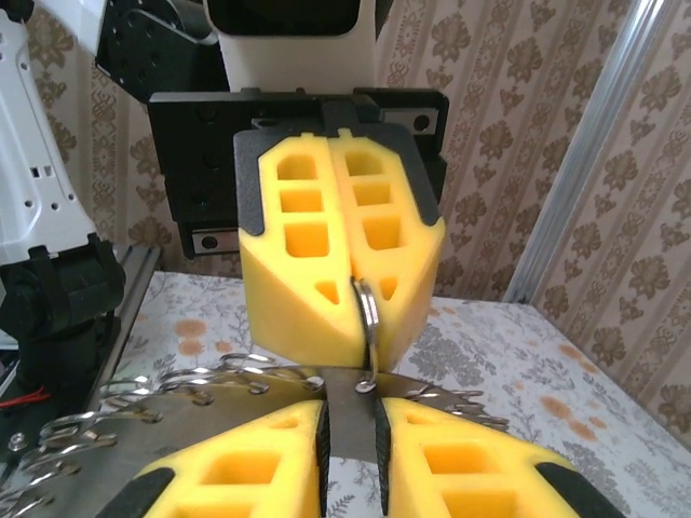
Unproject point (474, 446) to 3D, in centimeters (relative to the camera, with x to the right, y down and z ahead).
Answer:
(2.1, 3.2, 7.1)

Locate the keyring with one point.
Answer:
(370,319)

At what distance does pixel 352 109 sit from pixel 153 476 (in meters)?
0.106

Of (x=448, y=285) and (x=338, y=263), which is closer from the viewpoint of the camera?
(x=338, y=263)

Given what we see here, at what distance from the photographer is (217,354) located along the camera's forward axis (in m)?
0.509

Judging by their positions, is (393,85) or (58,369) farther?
(393,85)

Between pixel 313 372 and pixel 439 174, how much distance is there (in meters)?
0.095

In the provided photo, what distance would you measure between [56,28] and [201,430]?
2.174 ft

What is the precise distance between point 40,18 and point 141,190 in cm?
24.9

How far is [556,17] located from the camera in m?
0.685

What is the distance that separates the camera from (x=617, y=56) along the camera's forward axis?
72.2 cm

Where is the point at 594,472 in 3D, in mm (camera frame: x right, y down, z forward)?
(279, 242, 473)

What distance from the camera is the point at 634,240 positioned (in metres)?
0.696

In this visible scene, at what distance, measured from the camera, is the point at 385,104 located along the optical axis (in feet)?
0.487

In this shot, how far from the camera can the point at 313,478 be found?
7.0cm

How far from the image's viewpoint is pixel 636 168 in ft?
2.317

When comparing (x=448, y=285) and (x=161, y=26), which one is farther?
(x=448, y=285)

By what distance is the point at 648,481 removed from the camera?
477mm
